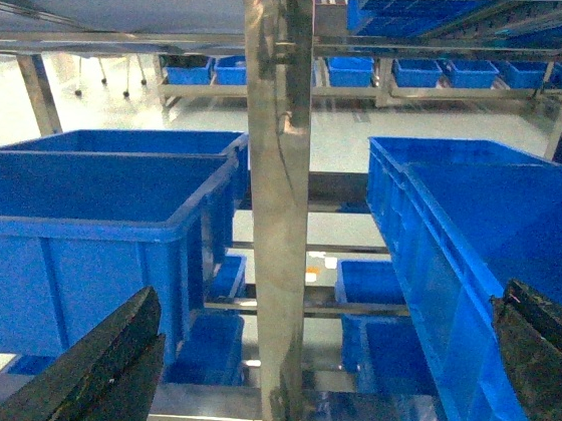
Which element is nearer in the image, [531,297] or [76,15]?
[531,297]

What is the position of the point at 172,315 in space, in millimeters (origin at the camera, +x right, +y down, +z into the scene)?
(-117, 113, 443)

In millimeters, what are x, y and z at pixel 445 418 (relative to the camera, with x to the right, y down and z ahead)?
(167, 212, 408)

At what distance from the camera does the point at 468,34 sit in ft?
1.689

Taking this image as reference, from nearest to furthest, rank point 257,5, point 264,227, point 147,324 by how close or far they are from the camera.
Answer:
1. point 147,324
2. point 257,5
3. point 264,227

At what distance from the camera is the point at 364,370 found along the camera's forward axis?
864 millimetres

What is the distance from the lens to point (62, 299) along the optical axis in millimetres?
442

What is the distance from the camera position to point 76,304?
44.2cm

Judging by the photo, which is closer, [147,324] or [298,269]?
[147,324]

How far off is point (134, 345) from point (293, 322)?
25.3cm

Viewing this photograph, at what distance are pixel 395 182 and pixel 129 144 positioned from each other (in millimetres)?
695

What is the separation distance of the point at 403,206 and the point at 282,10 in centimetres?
45.0

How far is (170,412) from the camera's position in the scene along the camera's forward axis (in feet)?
1.369

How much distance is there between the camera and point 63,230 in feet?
1.302

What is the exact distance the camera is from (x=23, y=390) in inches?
2.75

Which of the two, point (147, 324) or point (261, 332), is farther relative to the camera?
point (261, 332)

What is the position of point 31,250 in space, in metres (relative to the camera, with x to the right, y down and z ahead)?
(-0.250, 0.040, 0.417)

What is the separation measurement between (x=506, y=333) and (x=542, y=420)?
0.064ft

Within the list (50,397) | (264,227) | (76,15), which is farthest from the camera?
(76,15)

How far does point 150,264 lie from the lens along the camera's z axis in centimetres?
41.7

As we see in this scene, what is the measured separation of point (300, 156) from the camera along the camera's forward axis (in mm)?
255

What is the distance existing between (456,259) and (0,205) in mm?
803

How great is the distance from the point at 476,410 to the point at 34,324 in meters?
0.450
